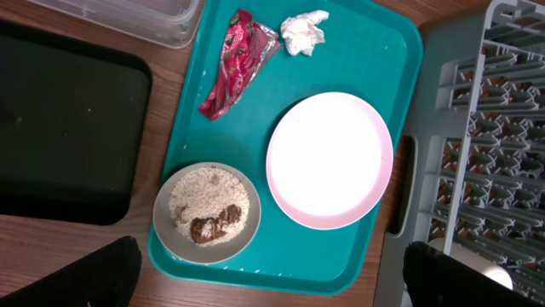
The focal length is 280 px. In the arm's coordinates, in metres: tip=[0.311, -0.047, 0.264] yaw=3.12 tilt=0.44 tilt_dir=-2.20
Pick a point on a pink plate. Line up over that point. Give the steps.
Pink plate: at (329, 159)
Going straight down, the gripper lands at: (217, 159)
Gap right in the image: about 0.153 m
Gap up in the image: about -0.004 m
Image right, in the arm's axes = (cos(yaw), sin(yaw)) = (cos(3.12), sin(3.12)) = (-1.000, 0.022)
Image up, in the arm's axes = (-sin(yaw), cos(yaw)) = (-0.022, -1.000)
Move = gap right * image right + gap up * image up = 0.153 * (-1.000, 0.022) + (-0.004) * (-0.022, -1.000) = (-0.153, 0.007) m
Target = tip + move = (0.311, -0.047) + (-0.153, 0.007) = (0.158, -0.040) m
Length of the move = sqrt((-0.153)^2 + 0.007^2) = 0.153 m
Lined up before moving (within 0.02 m)? 0.153 >= 0.02, so no
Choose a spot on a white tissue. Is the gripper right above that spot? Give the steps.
White tissue: at (304, 31)
Going straight down, the gripper lands at: (217, 159)
Gap right in the image: about 0.104 m
Gap up in the image: about 0.157 m
Image right, in the arm's axes = (cos(yaw), sin(yaw)) = (cos(3.12), sin(3.12)) = (-1.000, 0.022)
Image up, in the arm's axes = (-sin(yaw), cos(yaw)) = (-0.022, -1.000)
Move = gap right * image right + gap up * image up = 0.104 * (-1.000, 0.022) + 0.157 * (-0.022, -1.000) = (-0.107, -0.155) m
Target = tip + move = (0.311, -0.047) + (-0.107, -0.155) = (0.204, -0.202) m
Length of the move = sqrt((-0.107)^2 + (-0.155)^2) = 0.188 m
Lined up (within 0.02 m)? 0.188 >= 0.02, so no
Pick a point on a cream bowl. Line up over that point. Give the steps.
Cream bowl: at (207, 211)
Going straight down, the gripper lands at: (217, 159)
Gap right in the image: about -0.015 m
Gap up in the image: about -0.061 m
Image right, in the arm's axes = (cos(yaw), sin(yaw)) = (cos(3.12), sin(3.12)) = (-1.000, 0.022)
Image up, in the arm's axes = (-sin(yaw), cos(yaw)) = (-0.022, -1.000)
Move = gap right * image right + gap up * image up = -0.015 * (-1.000, 0.022) + (-0.061) * (-0.022, -1.000) = (0.016, 0.061) m
Target = tip + move = (0.311, -0.047) + (0.016, 0.061) = (0.327, 0.014) m
Length of the move = sqrt(0.016^2 + 0.061^2) = 0.063 m
Lined up before moving (within 0.02 m)? 0.063 >= 0.02, so no
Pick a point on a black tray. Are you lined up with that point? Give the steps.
Black tray: at (69, 128)
Going straight down, the gripper lands at: (217, 159)
Gap right in the image: about -0.166 m
Gap up in the image: about 0.038 m
Image right, in the arm's axes = (cos(yaw), sin(yaw)) = (cos(3.12), sin(3.12)) = (-1.000, 0.022)
Image up, in the arm's axes = (-sin(yaw), cos(yaw)) = (-0.022, -1.000)
Move = gap right * image right + gap up * image up = -0.166 * (-1.000, 0.022) + 0.038 * (-0.022, -1.000) = (0.165, -0.042) m
Target = tip + move = (0.311, -0.047) + (0.165, -0.042) = (0.476, -0.089) m
Length of the move = sqrt(0.165^2 + (-0.042)^2) = 0.170 m
Lined up (within 0.02 m)? 0.170 >= 0.02, so no
